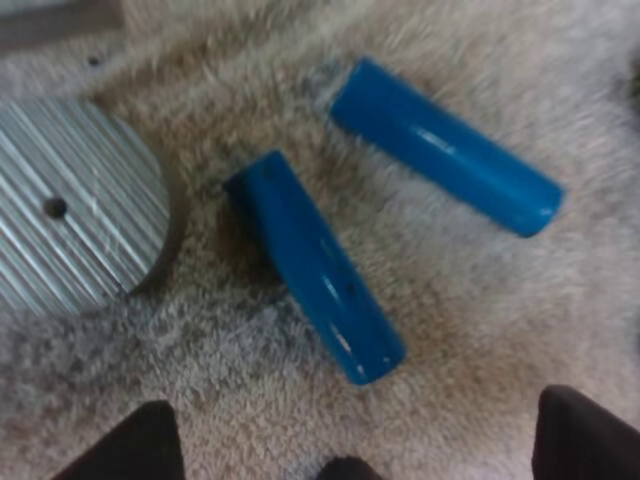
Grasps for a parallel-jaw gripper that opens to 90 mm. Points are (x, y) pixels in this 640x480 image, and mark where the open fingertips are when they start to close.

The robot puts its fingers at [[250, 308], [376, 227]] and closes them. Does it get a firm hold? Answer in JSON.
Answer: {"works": true}

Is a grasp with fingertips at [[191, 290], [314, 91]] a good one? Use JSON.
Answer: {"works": false, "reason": "blocked"}

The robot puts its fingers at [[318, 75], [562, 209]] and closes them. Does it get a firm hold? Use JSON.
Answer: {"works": true}

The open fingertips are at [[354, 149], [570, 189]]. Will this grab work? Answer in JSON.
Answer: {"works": false, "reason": "finger_hits_object"}

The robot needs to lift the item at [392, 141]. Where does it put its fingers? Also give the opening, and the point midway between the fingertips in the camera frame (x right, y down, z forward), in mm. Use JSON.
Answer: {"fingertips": [[401, 215], [477, 92]], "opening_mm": 40, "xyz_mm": [30, -27, 169]}

